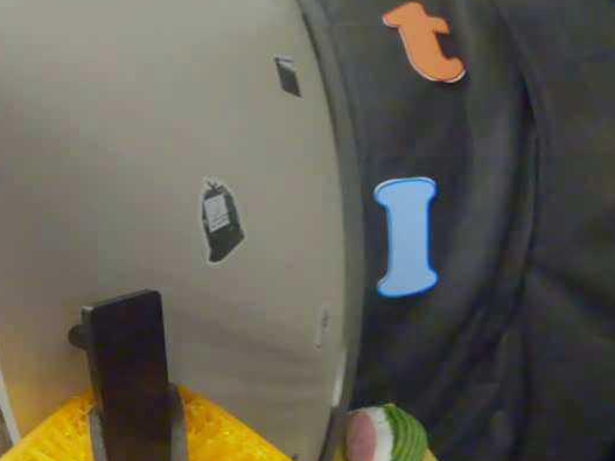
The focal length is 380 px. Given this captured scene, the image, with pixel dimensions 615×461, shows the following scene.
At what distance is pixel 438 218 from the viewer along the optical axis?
98.2 centimetres

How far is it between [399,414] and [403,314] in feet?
1.01

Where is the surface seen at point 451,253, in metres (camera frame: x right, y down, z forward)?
(0.403, 0.066, 0.997)

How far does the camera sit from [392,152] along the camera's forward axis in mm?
953

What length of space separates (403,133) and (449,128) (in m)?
0.15

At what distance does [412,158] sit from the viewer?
960 millimetres

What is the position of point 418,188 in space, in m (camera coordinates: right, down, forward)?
(0.297, -0.119, 0.968)

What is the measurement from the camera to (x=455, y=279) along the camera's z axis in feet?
3.30

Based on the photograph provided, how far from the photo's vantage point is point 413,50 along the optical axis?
3.070 ft

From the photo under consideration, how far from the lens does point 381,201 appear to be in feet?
3.15

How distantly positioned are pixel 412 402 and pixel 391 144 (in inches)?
33.09

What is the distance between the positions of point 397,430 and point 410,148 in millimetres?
743

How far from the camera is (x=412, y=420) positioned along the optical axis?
0.77m

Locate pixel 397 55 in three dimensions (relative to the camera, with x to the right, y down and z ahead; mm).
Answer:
(296, -522, 934)

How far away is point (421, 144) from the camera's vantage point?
960mm

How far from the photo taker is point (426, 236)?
98.4cm
